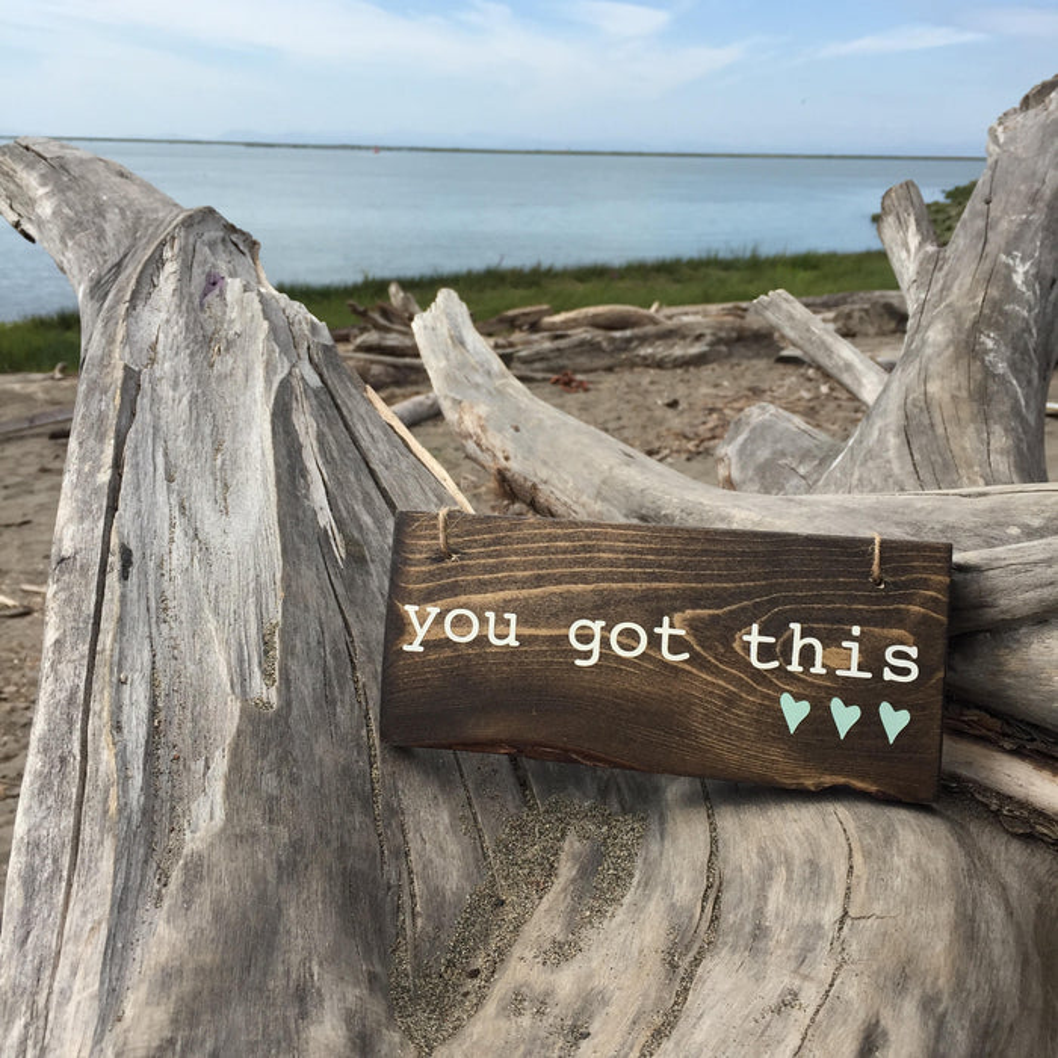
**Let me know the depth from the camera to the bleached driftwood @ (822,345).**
Approx. 1966 mm

